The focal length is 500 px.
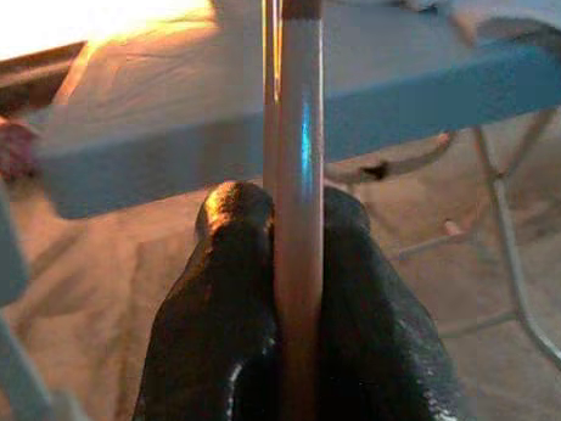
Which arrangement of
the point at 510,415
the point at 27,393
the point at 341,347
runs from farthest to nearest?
the point at 510,415, the point at 27,393, the point at 341,347

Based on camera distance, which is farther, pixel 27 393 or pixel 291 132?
pixel 27 393

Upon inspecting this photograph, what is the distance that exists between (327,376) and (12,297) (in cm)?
61.2

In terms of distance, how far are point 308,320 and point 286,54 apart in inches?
1.48

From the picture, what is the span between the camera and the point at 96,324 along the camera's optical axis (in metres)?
1.176

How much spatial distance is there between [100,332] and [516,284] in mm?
881

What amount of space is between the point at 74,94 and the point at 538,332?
2.696ft

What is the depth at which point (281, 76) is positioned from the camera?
0.071 meters

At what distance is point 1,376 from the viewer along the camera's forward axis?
0.613 meters

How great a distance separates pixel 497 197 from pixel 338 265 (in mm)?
831

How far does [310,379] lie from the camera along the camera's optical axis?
64 millimetres

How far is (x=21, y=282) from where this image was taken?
0.573m

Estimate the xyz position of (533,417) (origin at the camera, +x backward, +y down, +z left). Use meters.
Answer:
(-0.870, 0.345, -0.422)

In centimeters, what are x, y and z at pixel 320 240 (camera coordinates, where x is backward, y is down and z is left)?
(-6.7, 0.4, -0.5)

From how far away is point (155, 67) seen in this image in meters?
0.346

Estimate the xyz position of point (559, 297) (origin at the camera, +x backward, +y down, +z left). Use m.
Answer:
(-1.054, 0.176, -0.568)

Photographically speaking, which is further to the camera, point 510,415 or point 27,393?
point 510,415

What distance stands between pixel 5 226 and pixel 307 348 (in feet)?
1.883

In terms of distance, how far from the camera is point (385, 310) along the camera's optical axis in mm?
62

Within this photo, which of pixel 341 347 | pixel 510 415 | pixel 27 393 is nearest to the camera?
pixel 341 347

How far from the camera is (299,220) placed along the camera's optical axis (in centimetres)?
6.6

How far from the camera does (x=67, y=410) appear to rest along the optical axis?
2.156 ft
